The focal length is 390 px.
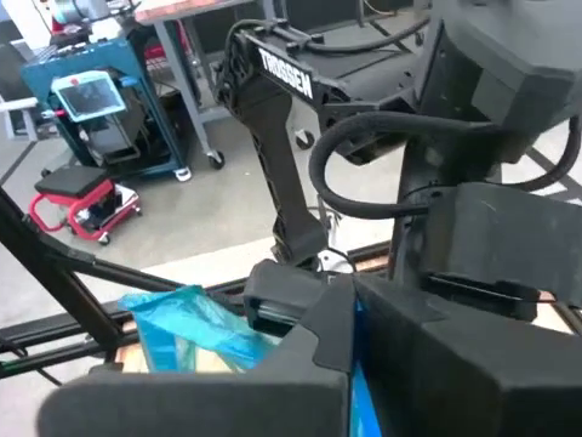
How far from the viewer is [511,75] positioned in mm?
146

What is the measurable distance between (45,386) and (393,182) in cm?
186.7

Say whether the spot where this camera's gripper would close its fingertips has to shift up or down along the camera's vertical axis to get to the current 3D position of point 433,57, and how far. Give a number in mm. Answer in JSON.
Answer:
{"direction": "up", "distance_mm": 95}

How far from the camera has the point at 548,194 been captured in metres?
1.845

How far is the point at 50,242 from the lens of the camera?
0.569m

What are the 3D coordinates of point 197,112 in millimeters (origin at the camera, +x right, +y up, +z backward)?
(-559, 634, -2379)

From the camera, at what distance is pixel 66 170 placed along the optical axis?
2318 millimetres

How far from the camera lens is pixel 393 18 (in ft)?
14.497

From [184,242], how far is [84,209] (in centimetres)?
59.7

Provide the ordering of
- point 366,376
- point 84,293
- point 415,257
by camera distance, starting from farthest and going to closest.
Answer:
point 84,293
point 415,257
point 366,376

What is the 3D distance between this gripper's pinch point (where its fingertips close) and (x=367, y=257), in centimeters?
64.0

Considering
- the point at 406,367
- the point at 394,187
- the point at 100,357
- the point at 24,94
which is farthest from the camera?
the point at 24,94

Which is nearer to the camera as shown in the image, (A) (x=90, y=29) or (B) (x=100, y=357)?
(B) (x=100, y=357)

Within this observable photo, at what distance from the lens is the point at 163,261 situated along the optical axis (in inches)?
79.73

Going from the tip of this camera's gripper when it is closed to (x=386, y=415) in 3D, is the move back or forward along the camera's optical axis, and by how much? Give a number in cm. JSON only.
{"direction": "back", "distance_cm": 4.4}

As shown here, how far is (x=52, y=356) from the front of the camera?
2.348ft

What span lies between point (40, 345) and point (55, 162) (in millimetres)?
2735

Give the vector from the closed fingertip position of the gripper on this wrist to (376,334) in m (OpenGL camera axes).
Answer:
(-0.001, -0.002, 0.039)

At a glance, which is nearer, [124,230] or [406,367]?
[406,367]

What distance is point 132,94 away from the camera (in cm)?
237.5

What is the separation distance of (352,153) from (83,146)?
2631 millimetres

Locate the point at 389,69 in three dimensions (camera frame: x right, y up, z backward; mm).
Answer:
(65, 97, -254)

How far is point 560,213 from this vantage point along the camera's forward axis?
0.463 feet

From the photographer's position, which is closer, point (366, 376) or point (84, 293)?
point (366, 376)

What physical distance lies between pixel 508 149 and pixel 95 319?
67.9 cm

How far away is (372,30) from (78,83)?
10.605ft

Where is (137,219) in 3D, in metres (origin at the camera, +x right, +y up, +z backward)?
(-0.904, -0.004, -2.369)
